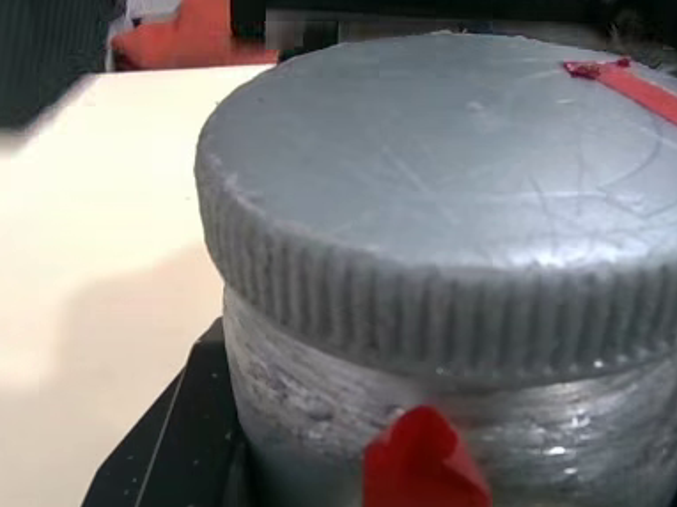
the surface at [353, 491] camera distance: 58 millimetres
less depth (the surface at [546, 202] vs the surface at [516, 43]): the surface at [546, 202]
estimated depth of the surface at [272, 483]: 64 millimetres
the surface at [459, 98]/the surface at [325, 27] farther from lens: the surface at [325, 27]
